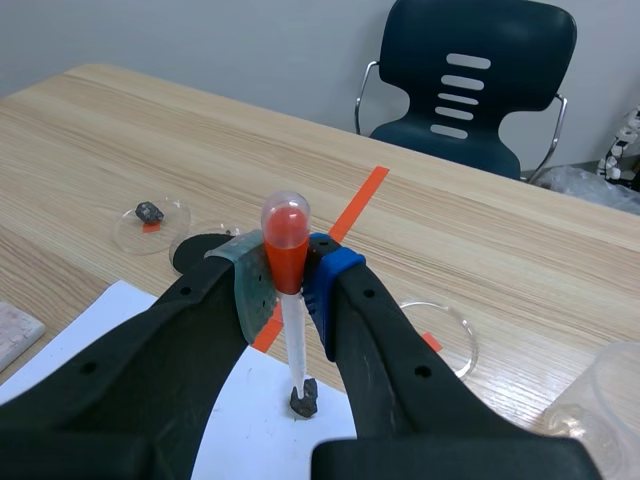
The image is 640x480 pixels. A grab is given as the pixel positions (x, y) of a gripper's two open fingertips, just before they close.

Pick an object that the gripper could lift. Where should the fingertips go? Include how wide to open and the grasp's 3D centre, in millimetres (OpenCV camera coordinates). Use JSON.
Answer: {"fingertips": [[129, 223], [169, 209]], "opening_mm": 49, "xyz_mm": [-216, -27, 478]}

